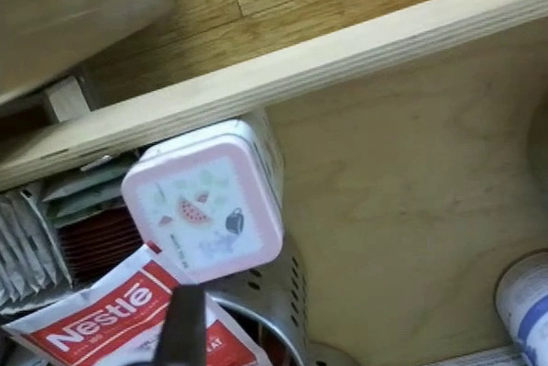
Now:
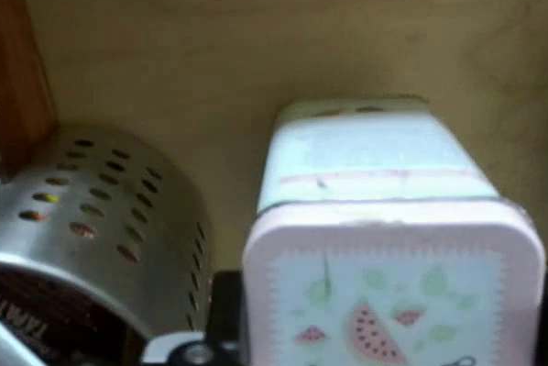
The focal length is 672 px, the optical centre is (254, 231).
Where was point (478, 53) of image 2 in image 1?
[462, 119]
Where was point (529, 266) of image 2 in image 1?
moved
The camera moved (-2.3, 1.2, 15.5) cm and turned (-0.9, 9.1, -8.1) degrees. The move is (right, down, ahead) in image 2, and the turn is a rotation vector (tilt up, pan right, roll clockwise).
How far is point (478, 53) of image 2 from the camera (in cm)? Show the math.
Match in image 1: (462, 119)
Lens distortion: small
With the camera's turn undone = (462, 119) rotated by (0.9, -9.1, 8.1) degrees = (364, 135)
Shift in x = 364 - 478 = -114 px
Pixels from centre = 364 - 254 = 110 px
Depth = (focal length × move right - pixels from centre × move ahead) / shift = (672 × (-2.3) - 110 × 15.5) / (-114) = (-1545.6 - 1705) / (-114) = -3250.6 / (-114) = 28.5 cm
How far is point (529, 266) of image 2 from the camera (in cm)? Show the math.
Match in image 1: it moved, so can't triangulate
Depth ≈ 14.0 cm
